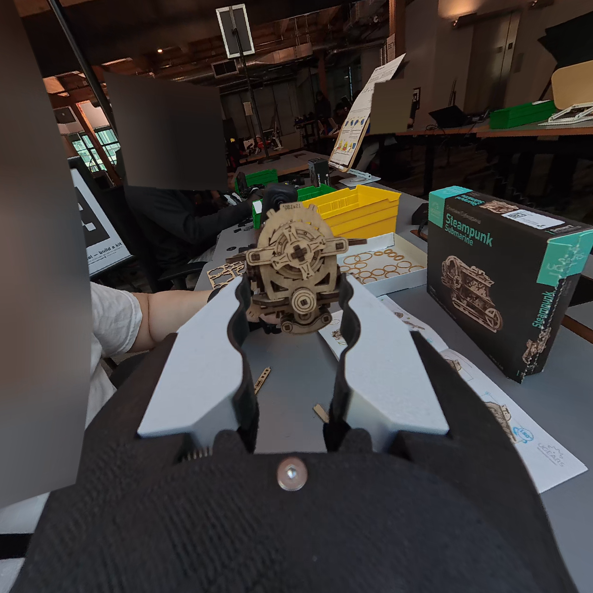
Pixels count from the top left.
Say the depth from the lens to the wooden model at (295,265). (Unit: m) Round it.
0.12m

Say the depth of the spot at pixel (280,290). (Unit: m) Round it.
0.14m

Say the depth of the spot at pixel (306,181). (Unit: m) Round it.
1.61m

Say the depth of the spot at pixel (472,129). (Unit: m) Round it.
1.87m

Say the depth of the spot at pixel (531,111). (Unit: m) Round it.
1.65m

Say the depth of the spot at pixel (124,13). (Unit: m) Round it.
3.57m

